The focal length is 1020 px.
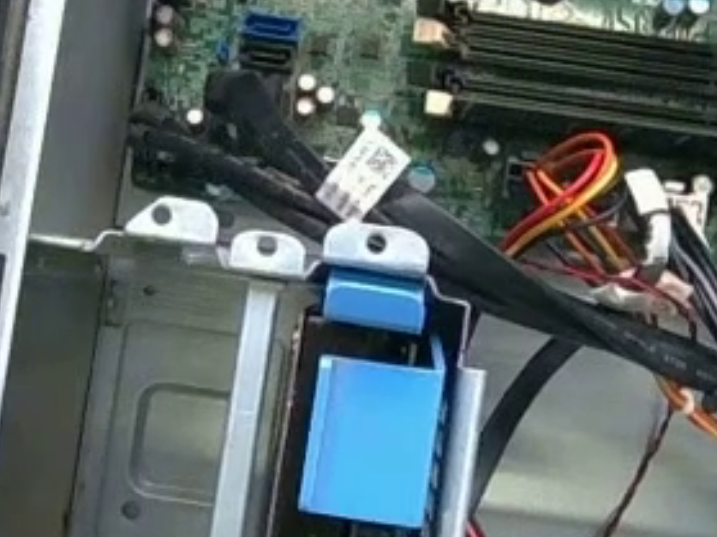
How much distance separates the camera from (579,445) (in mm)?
327

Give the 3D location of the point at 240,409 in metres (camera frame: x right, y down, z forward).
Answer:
(-0.020, 0.024, 0.173)

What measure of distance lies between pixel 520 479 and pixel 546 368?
2.29 inches

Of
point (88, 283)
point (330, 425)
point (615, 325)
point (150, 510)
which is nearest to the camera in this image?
point (330, 425)

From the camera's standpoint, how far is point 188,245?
6.75 inches

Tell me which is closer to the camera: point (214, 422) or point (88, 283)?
point (88, 283)

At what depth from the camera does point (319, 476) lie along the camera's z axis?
6.67 inches

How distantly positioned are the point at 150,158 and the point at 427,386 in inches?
6.09

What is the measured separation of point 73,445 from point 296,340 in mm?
159

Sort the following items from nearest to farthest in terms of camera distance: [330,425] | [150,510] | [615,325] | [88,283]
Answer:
[330,425], [615,325], [88,283], [150,510]

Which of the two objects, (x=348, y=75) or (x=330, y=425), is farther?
(x=348, y=75)

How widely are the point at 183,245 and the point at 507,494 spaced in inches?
7.40

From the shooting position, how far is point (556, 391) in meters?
0.33

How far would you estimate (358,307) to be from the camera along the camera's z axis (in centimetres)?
16.6

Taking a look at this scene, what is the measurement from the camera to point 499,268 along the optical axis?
23.9cm

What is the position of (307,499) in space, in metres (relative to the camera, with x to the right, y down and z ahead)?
(-0.008, 0.038, 0.167)

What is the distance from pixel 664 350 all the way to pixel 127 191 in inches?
6.55

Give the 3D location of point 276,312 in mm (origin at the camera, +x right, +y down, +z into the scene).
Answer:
(-14, 7, 175)

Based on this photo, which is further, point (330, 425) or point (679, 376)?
point (679, 376)

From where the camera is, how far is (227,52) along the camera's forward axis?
0.30 m

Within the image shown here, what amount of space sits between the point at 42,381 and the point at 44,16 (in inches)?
5.01

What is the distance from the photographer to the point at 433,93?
0.949 ft

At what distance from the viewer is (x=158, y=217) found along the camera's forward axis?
0.17 meters
